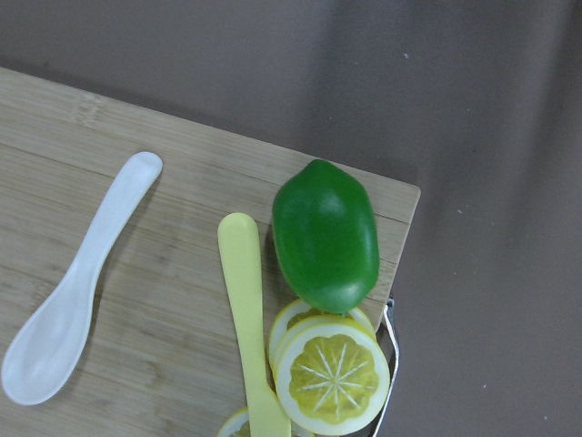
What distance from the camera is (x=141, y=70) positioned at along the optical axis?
0.24m

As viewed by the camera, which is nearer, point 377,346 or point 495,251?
point 377,346

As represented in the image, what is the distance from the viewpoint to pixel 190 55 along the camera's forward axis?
0.772 feet

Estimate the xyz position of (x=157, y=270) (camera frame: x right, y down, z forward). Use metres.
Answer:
(-0.073, 0.029, 0.227)

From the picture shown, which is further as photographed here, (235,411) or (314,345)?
(235,411)

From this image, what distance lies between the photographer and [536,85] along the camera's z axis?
0.730ft

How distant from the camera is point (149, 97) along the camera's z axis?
9.38 inches

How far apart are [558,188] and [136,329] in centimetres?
24.0

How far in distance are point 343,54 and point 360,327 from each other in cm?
14.5

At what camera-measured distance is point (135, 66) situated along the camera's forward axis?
0.24 meters

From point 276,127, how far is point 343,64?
5.0cm

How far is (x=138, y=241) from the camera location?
0.23m

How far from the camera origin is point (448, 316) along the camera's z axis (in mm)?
231

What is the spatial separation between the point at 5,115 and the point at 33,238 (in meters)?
0.07

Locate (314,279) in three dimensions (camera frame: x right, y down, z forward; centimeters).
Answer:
(0.9, 2.6, 18.0)

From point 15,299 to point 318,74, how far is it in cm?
20.9

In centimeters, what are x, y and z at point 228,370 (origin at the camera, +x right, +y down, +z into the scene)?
(-3.4, 8.3, 22.7)

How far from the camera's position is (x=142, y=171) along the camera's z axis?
217 millimetres

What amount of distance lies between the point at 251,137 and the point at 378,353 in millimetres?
132

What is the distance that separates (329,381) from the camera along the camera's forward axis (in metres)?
0.21
